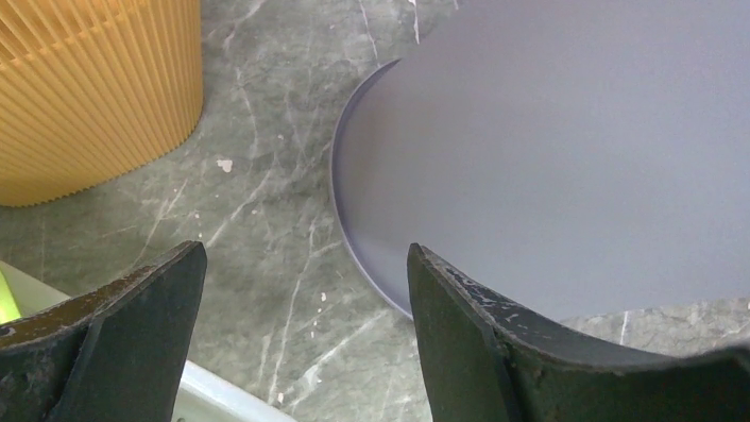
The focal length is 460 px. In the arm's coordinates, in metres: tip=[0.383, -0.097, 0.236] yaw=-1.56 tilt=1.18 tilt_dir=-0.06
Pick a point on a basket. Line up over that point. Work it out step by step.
Basket: pixel (38, 70)
Going straight down, the gripper lands at: (269, 299)
Gap right in the picture ≈ -0.108 m
Gap up in the picture ≈ 0.076 m
Picture right, in the arm's axes = (cos(yaw), sin(yaw)) = (cos(-1.56), sin(-1.56)) = (0.011, -1.000)
Picture up, in the arm's axes = (-sin(yaw), cos(yaw)) = (1.000, 0.011)
Move = gap right · picture right + gap up · picture up = -0.108 · (0.011, -1.000) + 0.076 · (1.000, 0.011) = (0.075, 0.109) m
New position = tip + move = (0.383, -0.097) + (0.075, 0.109) = (0.458, 0.012) m
Distance to move = √(0.075² + 0.109²) = 0.132 m
Already lined up (within 0.02 m)? 0.132 ≥ 0.02, so no
